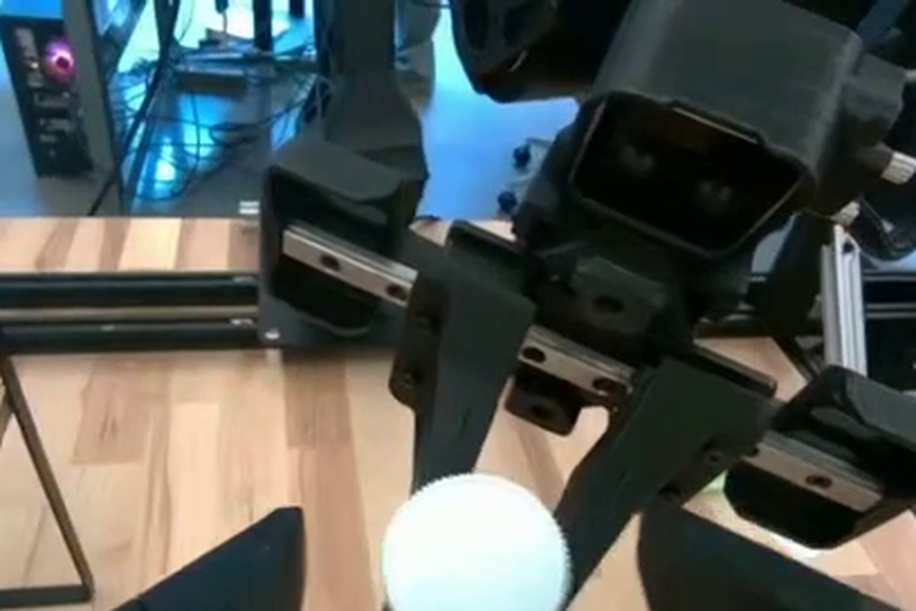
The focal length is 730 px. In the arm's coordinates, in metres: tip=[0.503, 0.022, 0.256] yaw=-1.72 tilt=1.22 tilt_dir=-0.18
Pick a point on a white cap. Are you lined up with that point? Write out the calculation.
White cap: at (470, 564)
Spot straight below the gripper: (471, 538)
Error right in the image ≈ -0.002 m
Error up in the image ≈ -0.008 m
Image right, in the arm's axes = (cos(yaw), sin(yaw)) = (cos(-1.72), sin(-1.72)) = (-0.149, -0.989)
Image up, in the arm's axes = (-sin(yaw), cos(yaw)) = (0.989, -0.149)
Move = error right * image right + error up * image up = -0.002 * (-0.149, -0.989) + (-0.008) * (0.989, -0.149) = (-0.008, 0.003) m
Goal = tip + move = (0.503, 0.022) + (-0.008, 0.003) = (0.495, 0.025) m
Length of the move = sqrt((-0.008)^2 + 0.003^2) = 0.009 m
Lined up (within 0.02 m)? 0.009 < 0.02, so yes
